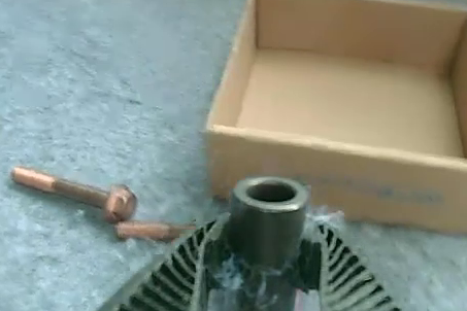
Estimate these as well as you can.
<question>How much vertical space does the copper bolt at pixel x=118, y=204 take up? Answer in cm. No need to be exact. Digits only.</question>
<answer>2</answer>
